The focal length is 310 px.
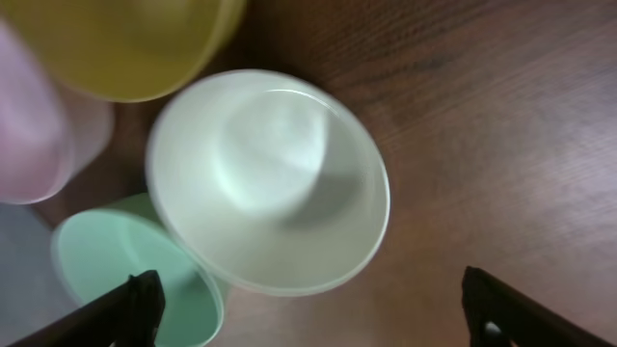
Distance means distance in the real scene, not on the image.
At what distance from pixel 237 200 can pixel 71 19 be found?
13.1cm

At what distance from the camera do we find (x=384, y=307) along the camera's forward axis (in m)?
0.223

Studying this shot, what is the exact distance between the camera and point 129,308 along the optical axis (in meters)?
0.078

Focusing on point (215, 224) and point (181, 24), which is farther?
point (215, 224)

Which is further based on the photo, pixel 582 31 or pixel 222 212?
pixel 222 212

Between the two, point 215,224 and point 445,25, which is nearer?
point 445,25

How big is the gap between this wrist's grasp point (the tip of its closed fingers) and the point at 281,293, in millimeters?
85

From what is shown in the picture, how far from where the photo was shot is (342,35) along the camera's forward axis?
0.154 meters

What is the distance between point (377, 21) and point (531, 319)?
13.3 cm

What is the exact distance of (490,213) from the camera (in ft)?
0.576

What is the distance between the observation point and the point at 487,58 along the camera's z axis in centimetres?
14.4

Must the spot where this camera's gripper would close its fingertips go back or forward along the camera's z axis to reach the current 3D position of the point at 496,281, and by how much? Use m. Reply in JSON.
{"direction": "back", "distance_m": 0.017}

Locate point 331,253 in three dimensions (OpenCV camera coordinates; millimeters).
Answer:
(15, 47, 182)

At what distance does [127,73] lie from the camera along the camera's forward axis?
0.157 meters

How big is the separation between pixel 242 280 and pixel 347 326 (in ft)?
0.359

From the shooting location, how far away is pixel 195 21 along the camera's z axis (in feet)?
0.542

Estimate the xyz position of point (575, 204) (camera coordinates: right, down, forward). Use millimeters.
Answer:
(142, 17, 163)

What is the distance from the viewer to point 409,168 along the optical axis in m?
0.175

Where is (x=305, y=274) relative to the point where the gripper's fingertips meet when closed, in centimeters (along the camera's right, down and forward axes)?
(0.0, 2.3, 8.2)

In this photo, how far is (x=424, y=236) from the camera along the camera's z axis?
191mm

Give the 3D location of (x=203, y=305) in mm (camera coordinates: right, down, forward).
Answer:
(-78, 102, 238)

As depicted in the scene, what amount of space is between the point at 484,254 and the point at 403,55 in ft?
0.419

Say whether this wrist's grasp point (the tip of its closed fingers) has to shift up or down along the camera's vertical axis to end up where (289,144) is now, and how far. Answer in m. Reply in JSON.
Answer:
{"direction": "up", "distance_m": 0.051}

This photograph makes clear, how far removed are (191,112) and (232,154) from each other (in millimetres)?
46

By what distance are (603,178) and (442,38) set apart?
0.353 ft
